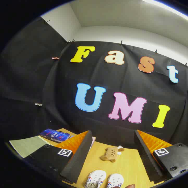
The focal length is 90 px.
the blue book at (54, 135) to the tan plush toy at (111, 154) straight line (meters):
0.522
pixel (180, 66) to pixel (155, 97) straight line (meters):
0.701
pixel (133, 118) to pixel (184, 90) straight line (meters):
0.825
